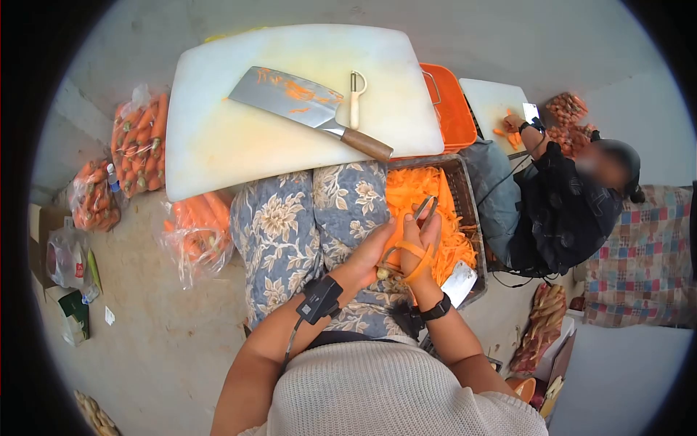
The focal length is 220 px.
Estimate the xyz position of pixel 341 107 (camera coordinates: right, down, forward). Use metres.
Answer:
(-0.048, -0.218, 0.352)

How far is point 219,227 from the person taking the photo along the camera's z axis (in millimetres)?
507

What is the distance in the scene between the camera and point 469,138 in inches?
24.13

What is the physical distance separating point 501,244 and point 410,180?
17.55 inches

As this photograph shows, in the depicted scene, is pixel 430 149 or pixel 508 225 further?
pixel 508 225

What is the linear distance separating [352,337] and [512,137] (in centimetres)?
97.6

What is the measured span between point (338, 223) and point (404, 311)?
0.195m

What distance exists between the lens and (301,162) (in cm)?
34.0

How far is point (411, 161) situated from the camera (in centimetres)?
60.0

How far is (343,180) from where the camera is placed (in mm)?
392

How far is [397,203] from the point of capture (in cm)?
57.2

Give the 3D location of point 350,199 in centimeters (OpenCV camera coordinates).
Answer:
(-3.2, -5.6, 39.4)

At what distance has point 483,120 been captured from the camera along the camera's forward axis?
0.711 meters

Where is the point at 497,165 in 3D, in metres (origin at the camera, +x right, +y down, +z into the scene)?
(0.427, -0.216, 0.629)

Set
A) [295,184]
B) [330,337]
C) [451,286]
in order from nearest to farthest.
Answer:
[330,337]
[295,184]
[451,286]

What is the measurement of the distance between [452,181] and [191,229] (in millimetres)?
806

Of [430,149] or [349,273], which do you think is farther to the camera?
[430,149]

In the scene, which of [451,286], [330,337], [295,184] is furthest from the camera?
[451,286]

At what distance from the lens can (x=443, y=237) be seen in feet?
2.282

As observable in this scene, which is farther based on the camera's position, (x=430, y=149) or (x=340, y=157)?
(x=430, y=149)

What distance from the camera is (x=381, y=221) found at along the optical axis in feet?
1.384

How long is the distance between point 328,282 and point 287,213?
156mm

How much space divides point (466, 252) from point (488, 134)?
0.465 m
